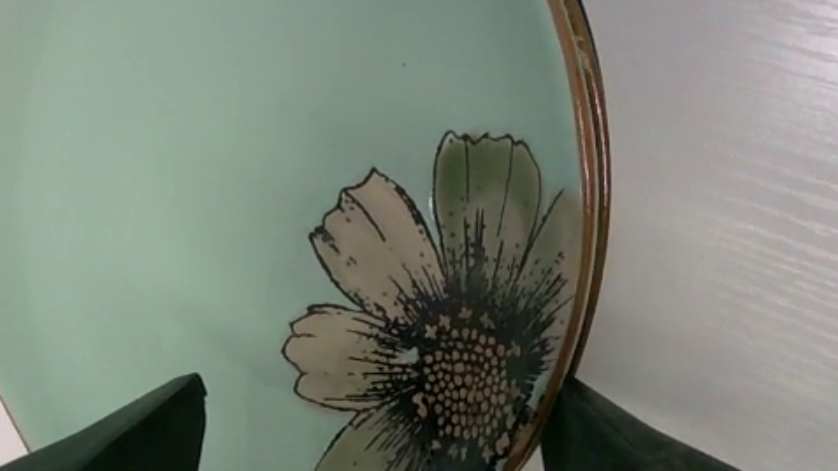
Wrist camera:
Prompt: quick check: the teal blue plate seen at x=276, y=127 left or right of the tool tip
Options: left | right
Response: left

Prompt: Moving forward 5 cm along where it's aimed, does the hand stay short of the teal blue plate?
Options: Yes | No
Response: Yes

